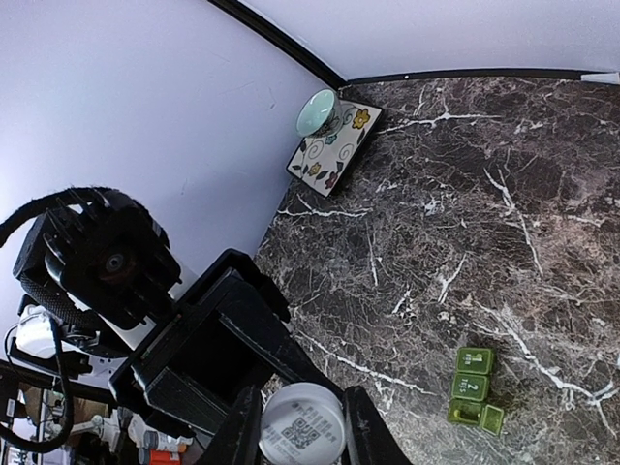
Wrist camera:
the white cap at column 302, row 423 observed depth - 0.08 metres.
